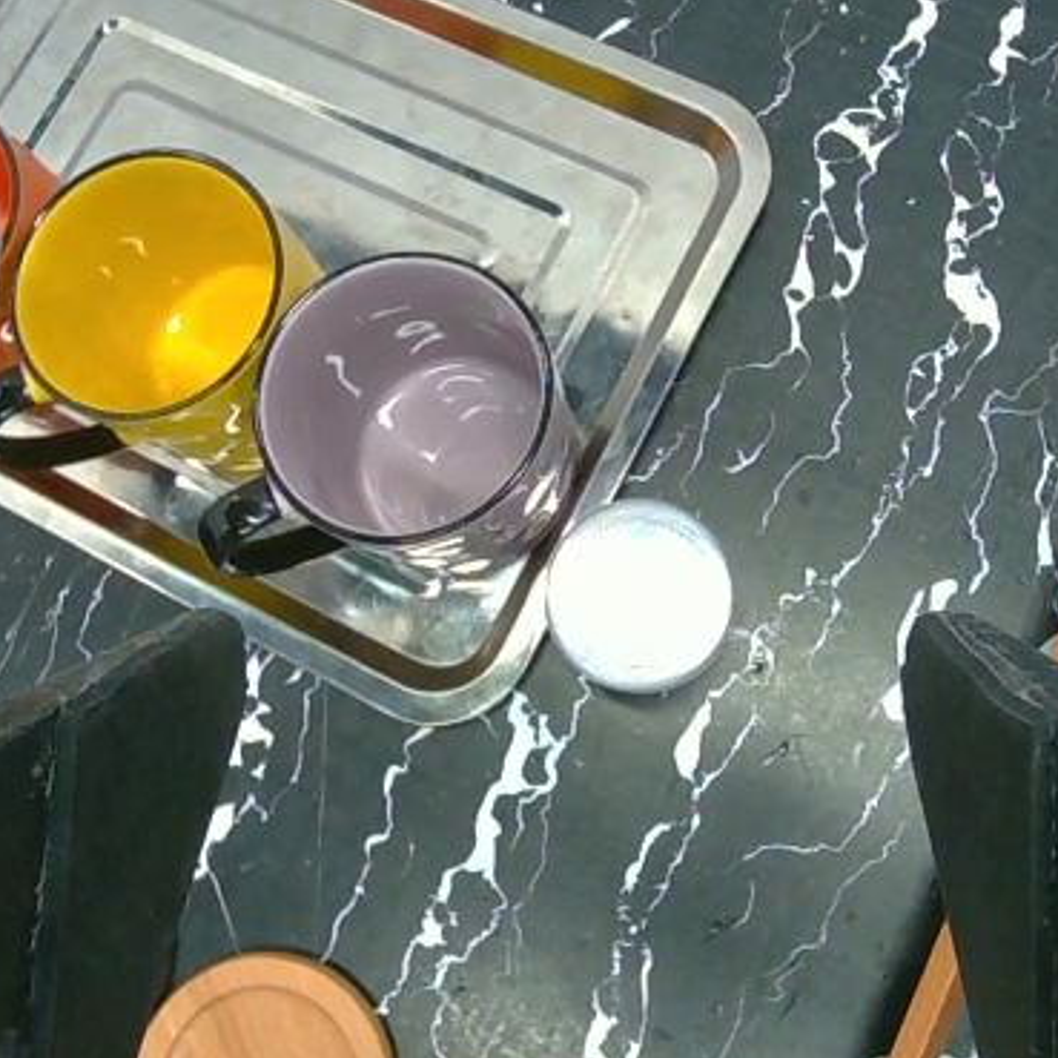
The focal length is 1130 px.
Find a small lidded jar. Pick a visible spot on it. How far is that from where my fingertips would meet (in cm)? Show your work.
Where the fingertips would meet: at (571, 631), depth ≈ 14.9 cm
Small lidded jar: at (637, 594), depth ≈ 34.5 cm
Forward = object depth - fingertip depth = 34.5 - 14.9 = 19.6 cm
Right of the fingertips ≈ 1.0 cm
Down from the fingertips ≈ 1.1 cm
Total distance = √(forward² + right² + down²) = √(19.6² + 1.0² + 1.1²) = 19.7 cm
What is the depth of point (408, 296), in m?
0.35
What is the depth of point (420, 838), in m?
0.39
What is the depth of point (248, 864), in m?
0.39
